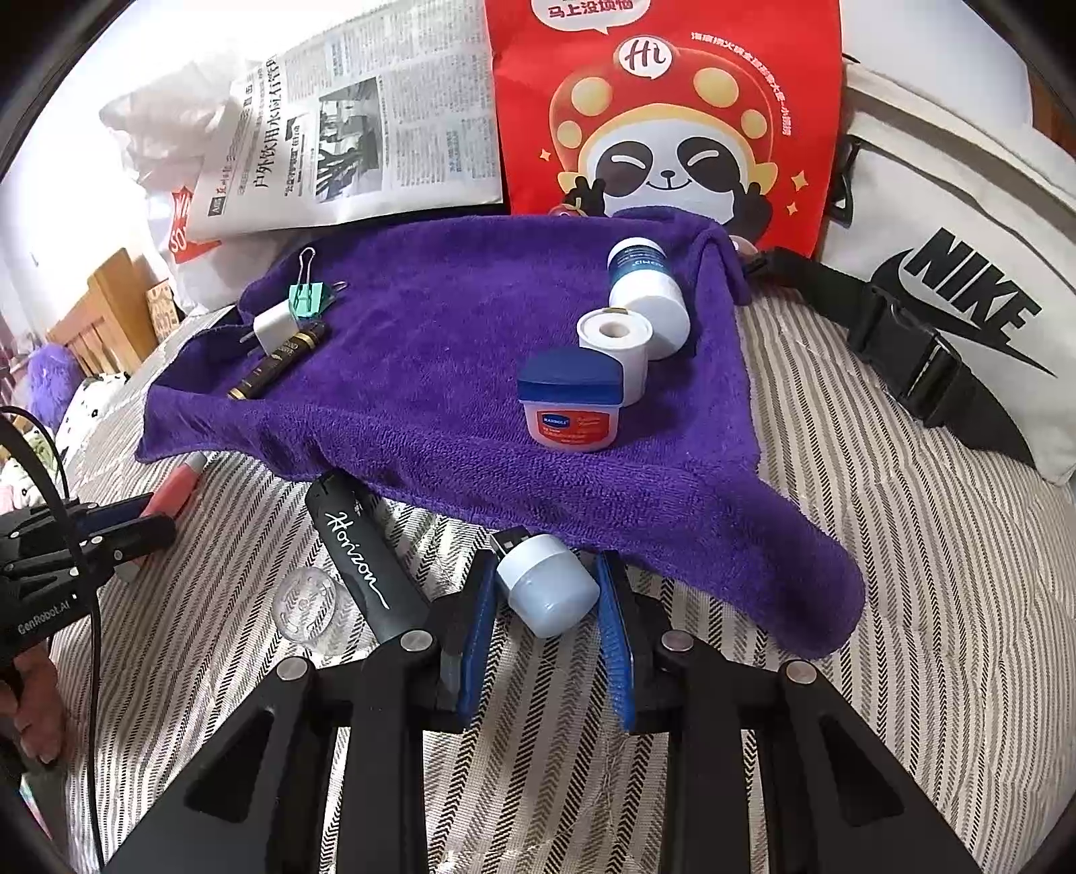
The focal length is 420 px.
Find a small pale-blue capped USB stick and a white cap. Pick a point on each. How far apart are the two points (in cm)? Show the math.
Small pale-blue capped USB stick: pixel (549, 585), depth ≈ 10.4 cm
White cap: pixel (616, 340), depth ≈ 14.8 cm
Difference in the image plane ≈ 8.0 cm
Depth difference = 14.8 − 10.4 = 4.4 cm
Straight-line distance = √(difference in the image plane² + depth difference²) = √(8.0² + 4.4²) = 9.1 cm
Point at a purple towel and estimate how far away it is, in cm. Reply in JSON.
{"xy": [431, 377], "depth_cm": 19.1}
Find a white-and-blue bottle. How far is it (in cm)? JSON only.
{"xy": [643, 283], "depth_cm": 16.8}
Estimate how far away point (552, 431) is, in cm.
14.6
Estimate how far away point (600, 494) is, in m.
0.108
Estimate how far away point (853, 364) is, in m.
0.188
